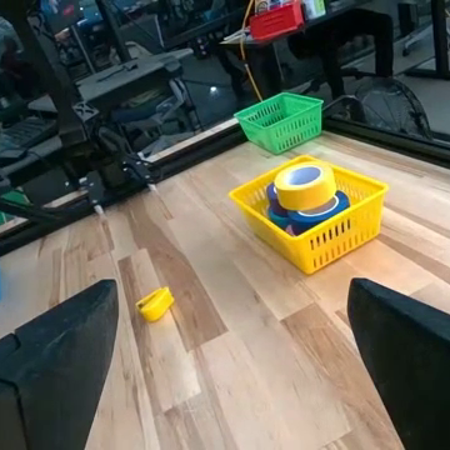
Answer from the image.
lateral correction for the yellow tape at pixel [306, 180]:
Right.
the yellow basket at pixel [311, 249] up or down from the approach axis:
Down.
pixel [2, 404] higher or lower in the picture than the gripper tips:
Lower.
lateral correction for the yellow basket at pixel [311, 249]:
Right.
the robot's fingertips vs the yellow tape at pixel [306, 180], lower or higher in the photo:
Lower.
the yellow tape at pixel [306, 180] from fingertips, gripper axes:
Right 101 mm; down 50 mm; forward 321 mm.
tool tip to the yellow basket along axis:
255 mm.
